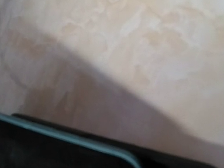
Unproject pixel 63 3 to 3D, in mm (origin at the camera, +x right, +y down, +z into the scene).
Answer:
(-31, -52, 190)

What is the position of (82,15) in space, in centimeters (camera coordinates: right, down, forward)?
(-1.8, -4.0, 17.3)

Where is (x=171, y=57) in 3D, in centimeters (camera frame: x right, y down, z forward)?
(2.5, -1.1, 12.5)

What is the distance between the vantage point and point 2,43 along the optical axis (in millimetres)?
242

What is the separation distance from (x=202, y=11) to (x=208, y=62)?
0.022 metres

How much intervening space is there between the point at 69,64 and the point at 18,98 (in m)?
0.057

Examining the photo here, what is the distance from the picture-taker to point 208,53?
11.4 centimetres

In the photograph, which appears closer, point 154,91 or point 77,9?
point 154,91

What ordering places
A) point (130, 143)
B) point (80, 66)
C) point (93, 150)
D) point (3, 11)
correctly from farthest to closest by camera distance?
point (3, 11) > point (80, 66) > point (130, 143) > point (93, 150)

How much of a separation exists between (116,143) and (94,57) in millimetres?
51

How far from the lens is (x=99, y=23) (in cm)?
16.1

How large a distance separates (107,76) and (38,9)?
9.5cm

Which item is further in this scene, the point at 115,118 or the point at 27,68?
the point at 27,68

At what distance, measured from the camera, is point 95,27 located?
0.163 meters

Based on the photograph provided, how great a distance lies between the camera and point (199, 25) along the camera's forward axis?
0.119m

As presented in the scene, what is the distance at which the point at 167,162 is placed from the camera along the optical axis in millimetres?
107

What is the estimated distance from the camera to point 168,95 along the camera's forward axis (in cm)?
12.3

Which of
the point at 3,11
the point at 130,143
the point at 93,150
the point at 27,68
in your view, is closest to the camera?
the point at 93,150

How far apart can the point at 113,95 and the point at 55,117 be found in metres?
0.046

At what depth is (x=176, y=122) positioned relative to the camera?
11.8 cm

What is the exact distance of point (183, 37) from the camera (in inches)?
4.84

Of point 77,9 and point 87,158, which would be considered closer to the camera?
point 87,158
